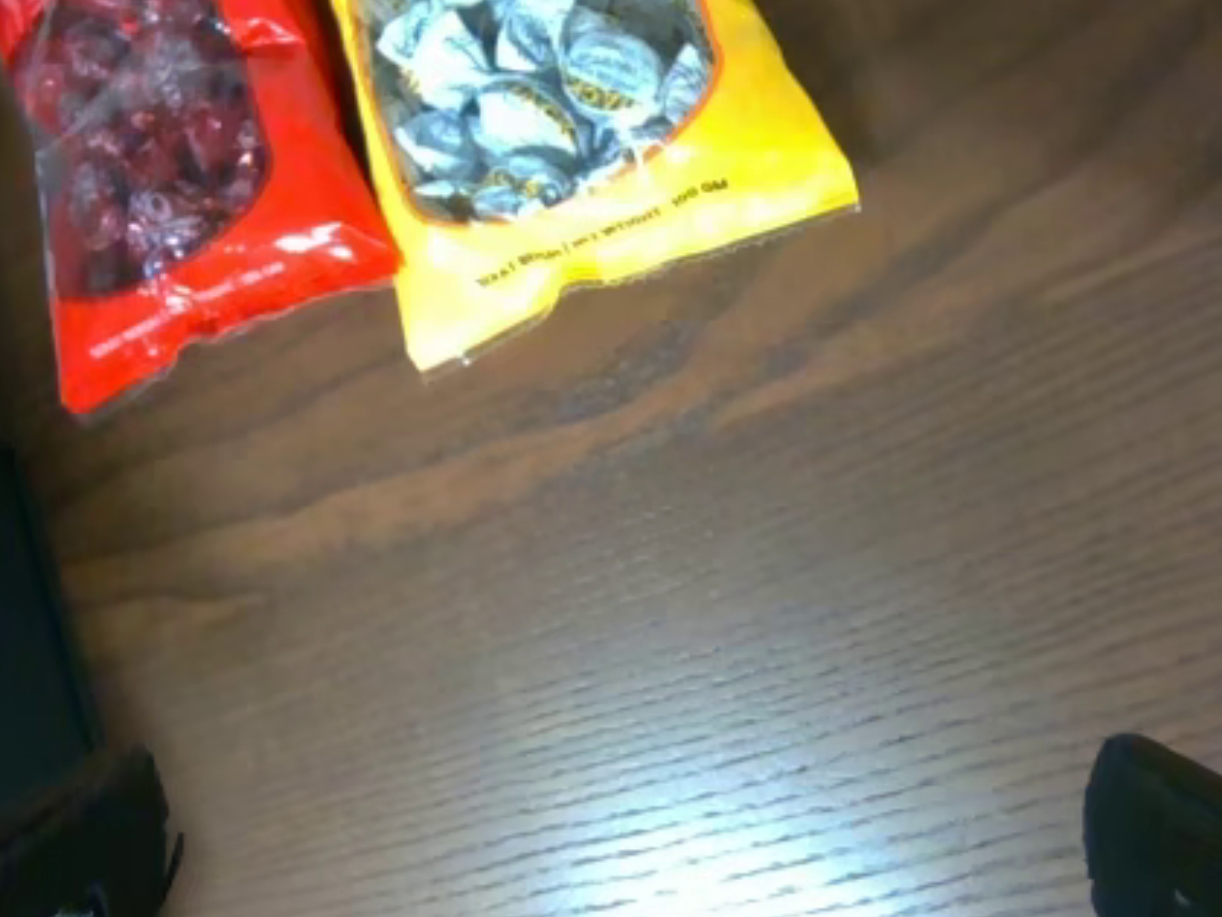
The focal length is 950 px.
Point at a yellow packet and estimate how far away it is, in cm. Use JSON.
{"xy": [603, 141], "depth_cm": 20.1}
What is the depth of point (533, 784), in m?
0.244
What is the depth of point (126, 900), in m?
0.089
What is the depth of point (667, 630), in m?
0.229
